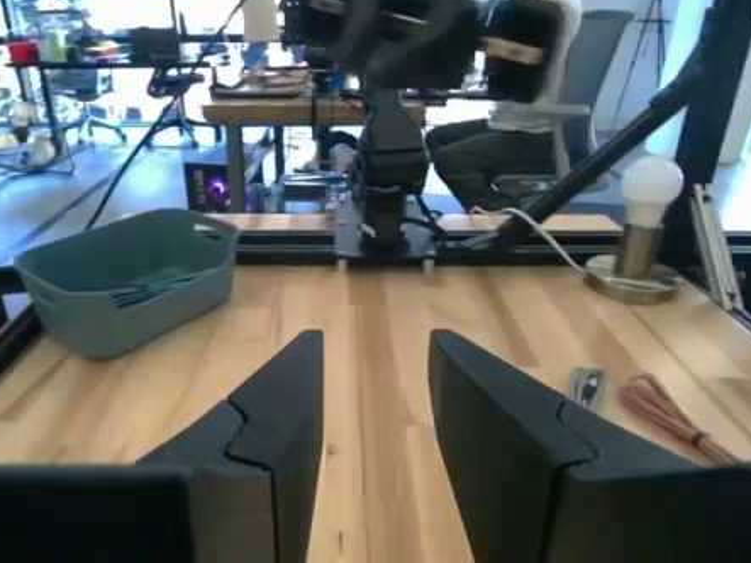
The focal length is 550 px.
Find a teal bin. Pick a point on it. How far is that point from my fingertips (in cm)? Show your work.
Where the fingertips would meet: pixel (380, 359), depth ≈ 11.0 cm
Teal bin: pixel (100, 302), depth ≈ 47.9 cm
Ahead = object depth - fingertip depth = 47.9 - 11.0 = 36.9 cm
Right of the fingertips ≈ -21.0 cm
Down from the fingertips ≈ 1.5 cm
Distance = sqrt(ahead^2 + right^2 + down^2) = sqrt(36.9^2 + (-21.0)^2 + 1.5^2) = 42.5 cm
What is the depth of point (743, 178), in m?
3.588
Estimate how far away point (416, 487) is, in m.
0.378
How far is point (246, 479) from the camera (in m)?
0.050
